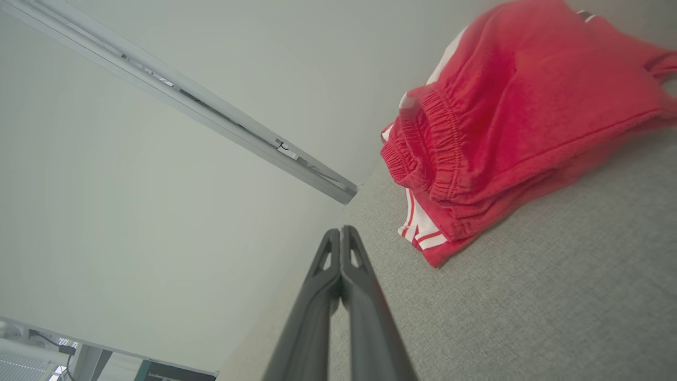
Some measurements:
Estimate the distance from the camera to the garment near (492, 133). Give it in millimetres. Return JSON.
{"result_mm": 203}
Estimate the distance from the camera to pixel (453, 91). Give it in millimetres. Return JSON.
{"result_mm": 215}
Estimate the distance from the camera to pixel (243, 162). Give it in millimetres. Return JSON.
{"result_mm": 687}
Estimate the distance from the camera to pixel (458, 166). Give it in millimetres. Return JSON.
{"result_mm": 208}
